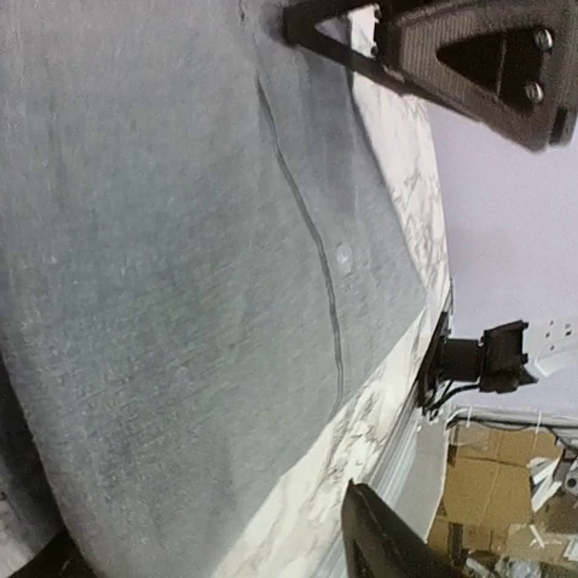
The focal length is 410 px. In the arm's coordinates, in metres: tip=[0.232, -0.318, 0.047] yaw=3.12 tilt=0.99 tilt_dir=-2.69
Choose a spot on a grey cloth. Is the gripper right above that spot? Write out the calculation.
Grey cloth: at (200, 278)
Spot straight below the gripper: (153, 476)
Offset right in the image ≈ 0.022 m
Offset up in the image ≈ 0.057 m
Image right, in the arm's axes = (cos(yaw), sin(yaw)) = (cos(3.12), sin(3.12)) = (-1.000, 0.022)
Image up, in the arm's axes = (-sin(yaw), cos(yaw)) = (-0.022, -1.000)
Move = offset right * image right + offset up * image up = 0.022 * (-1.000, 0.022) + 0.057 * (-0.022, -1.000) = (-0.023, -0.057) m
New position = tip + move = (0.232, -0.318) + (-0.023, -0.057) = (0.209, -0.375) m
Length of the move = sqrt((-0.023)^2 + (-0.057)^2) = 0.061 m
Lined up (within 0.02 m)? 0.061 >= 0.02, so no
